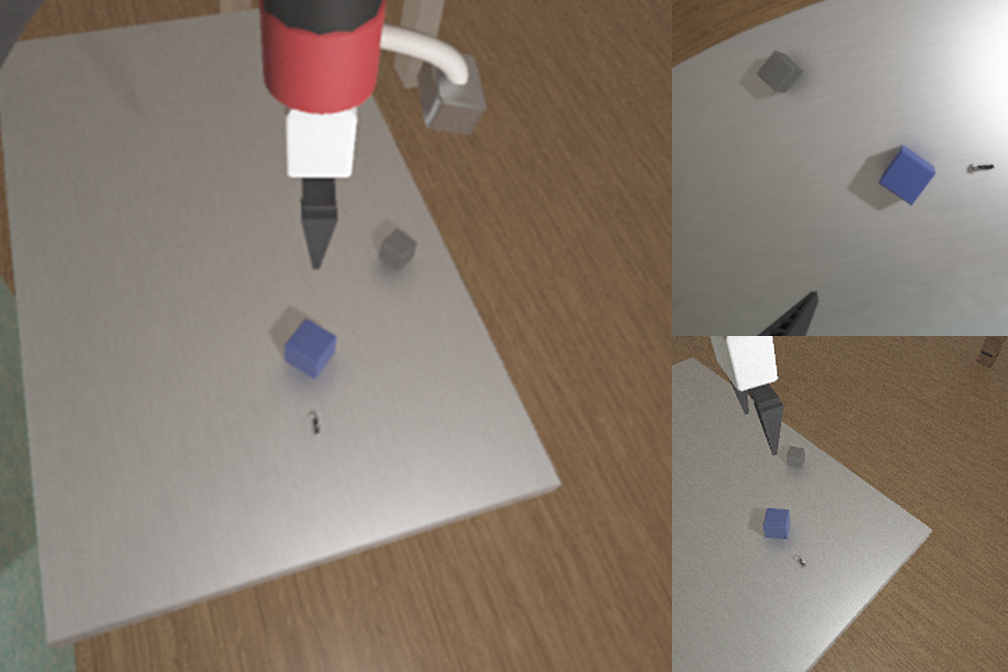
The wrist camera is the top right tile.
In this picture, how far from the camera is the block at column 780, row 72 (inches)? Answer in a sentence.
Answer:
The z-distance from the camera to the block at column 780, row 72 is 13.8 inches.
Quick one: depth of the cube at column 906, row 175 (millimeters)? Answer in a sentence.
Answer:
The range from the camera to the cube at column 906, row 175 is 331 millimeters.
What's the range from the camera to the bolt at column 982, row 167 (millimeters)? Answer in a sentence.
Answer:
From where the picture was taken, the bolt at column 982, row 167 is about 345 millimeters away.
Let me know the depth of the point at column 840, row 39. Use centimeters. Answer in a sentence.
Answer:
Seen from the camera, the point at column 840, row 39 lies at a depth of 36.0 centimeters.
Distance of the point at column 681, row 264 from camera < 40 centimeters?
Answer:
nope
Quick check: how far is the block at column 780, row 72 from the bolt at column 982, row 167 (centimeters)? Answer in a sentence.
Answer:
The actual distance between the block at column 780, row 72 and the bolt at column 982, row 167 is close to 24.4 centimeters.
